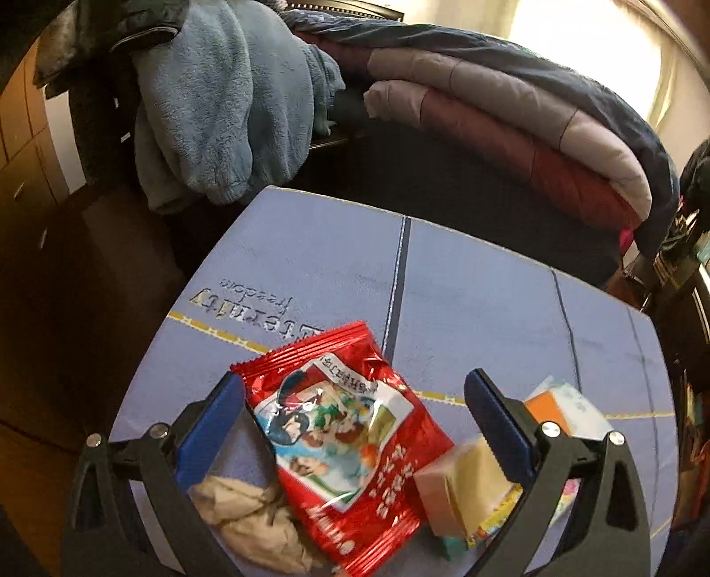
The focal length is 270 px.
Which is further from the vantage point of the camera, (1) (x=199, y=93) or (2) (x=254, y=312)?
(1) (x=199, y=93)

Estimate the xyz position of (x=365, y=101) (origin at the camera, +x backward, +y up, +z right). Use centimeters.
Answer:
(-45.8, 39.5, 2.1)

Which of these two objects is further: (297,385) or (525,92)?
(525,92)

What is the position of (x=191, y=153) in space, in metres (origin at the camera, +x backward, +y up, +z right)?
(-0.251, 0.168, -0.196)

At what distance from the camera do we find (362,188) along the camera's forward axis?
0.57 meters

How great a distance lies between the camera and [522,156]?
0.32 m

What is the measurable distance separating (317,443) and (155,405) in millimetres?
100

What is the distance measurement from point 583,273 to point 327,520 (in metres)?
0.47

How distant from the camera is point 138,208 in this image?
1.00 meters

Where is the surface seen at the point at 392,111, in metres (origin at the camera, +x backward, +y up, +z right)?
(-0.432, 0.348, 0.069)

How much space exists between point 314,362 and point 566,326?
222 mm

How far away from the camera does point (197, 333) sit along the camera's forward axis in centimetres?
14.6

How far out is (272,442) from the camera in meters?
0.09

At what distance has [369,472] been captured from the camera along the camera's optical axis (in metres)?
0.09

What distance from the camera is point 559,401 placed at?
128mm

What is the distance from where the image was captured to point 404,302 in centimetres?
18.3

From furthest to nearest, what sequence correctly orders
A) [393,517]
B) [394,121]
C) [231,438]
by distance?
1. [394,121]
2. [231,438]
3. [393,517]

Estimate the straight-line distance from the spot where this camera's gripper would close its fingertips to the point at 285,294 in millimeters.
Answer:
71

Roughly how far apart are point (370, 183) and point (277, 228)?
1.329 feet

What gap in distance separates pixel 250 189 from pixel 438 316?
0.32 metres

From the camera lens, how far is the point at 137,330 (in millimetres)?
684

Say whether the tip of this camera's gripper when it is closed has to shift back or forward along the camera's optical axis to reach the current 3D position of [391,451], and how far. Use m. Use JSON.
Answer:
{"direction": "back", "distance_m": 0.032}

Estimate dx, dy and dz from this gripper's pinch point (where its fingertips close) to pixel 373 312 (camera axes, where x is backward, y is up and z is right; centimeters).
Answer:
(-4.4, 2.3, 1.2)

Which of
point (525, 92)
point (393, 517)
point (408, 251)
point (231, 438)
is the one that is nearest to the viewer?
point (393, 517)

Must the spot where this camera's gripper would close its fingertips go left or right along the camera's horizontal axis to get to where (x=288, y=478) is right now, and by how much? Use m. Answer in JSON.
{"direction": "left", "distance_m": 0.025}

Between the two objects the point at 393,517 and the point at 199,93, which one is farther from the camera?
the point at 199,93

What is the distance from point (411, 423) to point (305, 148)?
16.61 inches
